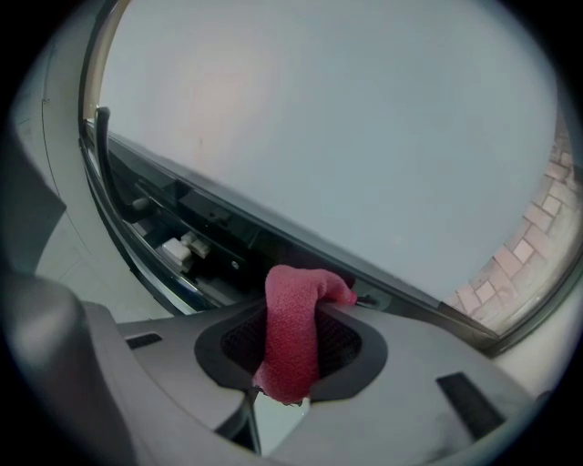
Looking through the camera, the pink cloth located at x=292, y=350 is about 75 millimetres away.
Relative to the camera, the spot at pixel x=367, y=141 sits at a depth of 82 millimetres.
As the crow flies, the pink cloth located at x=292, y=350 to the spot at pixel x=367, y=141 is 154 millimetres.
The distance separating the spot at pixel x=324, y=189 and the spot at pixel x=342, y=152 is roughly 31 millimetres.
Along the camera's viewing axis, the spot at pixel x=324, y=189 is 104 millimetres out.
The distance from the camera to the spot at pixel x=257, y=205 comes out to 116 millimetres.
